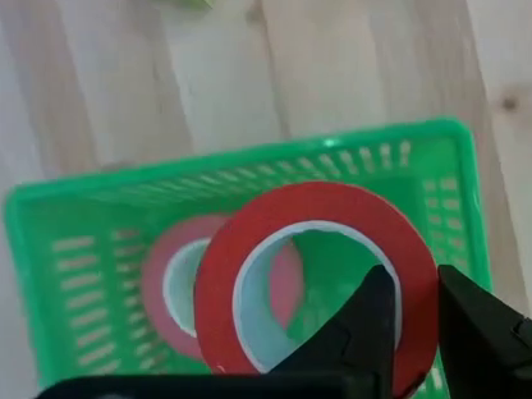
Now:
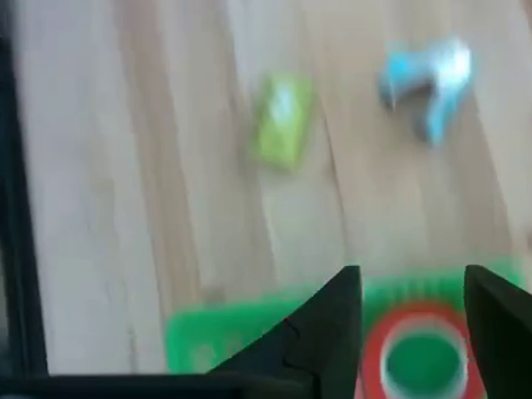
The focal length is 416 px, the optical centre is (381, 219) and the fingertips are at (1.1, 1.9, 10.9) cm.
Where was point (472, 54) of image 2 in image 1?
out of view
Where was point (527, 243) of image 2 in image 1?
[503, 104]
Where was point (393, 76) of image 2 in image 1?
out of view
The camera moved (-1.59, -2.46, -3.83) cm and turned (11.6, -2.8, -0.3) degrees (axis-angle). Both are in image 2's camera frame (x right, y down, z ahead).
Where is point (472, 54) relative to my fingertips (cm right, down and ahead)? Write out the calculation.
Same point in image 1: out of view, so can't triangulate
Estimated depth ≈ 23.6 cm
Right of the camera = (x - centre x) × depth / focal length = (472 - 381) × 23.6 / 416 = 5.2 cm
Down from the camera = (y - centre y) × depth / focal length = (54 - 219) × 23.6 / 416 = -9.4 cm
From the fingertips = (right, down, depth) - fingertips = (5.2, -9.4, 23.6) - (1.1, 1.9, 10.9) = (4.1, -11.3, 12.7) cm
Between the fingers? no
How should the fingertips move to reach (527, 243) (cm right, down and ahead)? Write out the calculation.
Same point in image 1: (503, 104)
Lens distortion: small
With the camera's turn undone = (503, 104) rotated by (-11.6, 2.8, 0.3) degrees = (521, 191)
Disparity in y = 191 - 243 = -52 px
Pixels from centre = 191 - 219 = -28 px
Depth = (focal length × move down - pixels from centre × move ahead) / disparity = (416 × (-2.46) - (-28) × (-3.83)) / (-52) = (-1023.36 - 107.24) / (-52) = -1130.6 / (-52) = 21.7 cm
Right of the camera = (x - centre x) × depth / focal length = (527 - 381) × 21.7 / 416 = 7.6 cm
Down from the camera = (y - centre y) × depth / focal length = (243 - 219) × 21.7 / 416 = 1.3 cm
From the fingertips = (right, down, depth) - fingertips = (7.6, 1.3, 21.7) - (1.1, 1.9, 10.9) = (6.5, -0.6, 10.8) cm
Between the fingers? no
